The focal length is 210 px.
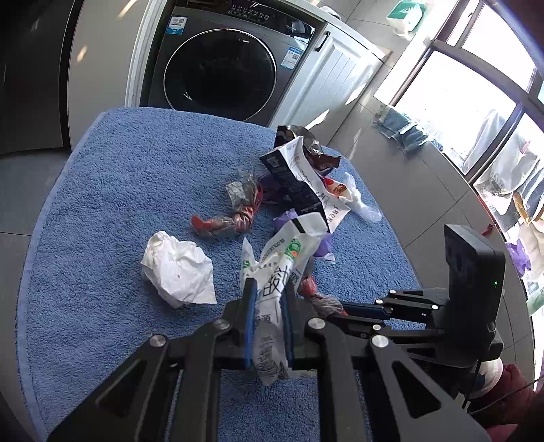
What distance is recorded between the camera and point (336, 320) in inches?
6.53

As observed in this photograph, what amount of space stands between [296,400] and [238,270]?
0.460 feet

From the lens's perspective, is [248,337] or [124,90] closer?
[248,337]

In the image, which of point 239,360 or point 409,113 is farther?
point 409,113

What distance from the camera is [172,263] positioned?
0.146m

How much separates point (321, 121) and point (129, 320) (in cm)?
120.4

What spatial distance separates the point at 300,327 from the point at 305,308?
0.59 inches

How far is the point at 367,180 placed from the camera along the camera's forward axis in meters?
0.939

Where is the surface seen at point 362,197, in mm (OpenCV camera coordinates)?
(204, -70, 421)

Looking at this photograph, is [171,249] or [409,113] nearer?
[171,249]

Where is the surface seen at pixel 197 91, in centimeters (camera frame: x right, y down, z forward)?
(-30.7, -58.7, 71.2)

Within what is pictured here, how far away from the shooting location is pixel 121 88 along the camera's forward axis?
20.79 inches

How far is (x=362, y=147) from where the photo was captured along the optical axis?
37.56 inches

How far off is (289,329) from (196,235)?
155 millimetres

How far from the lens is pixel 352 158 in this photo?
1.020 meters

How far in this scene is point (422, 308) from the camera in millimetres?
153

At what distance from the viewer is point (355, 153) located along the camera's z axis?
1003 millimetres
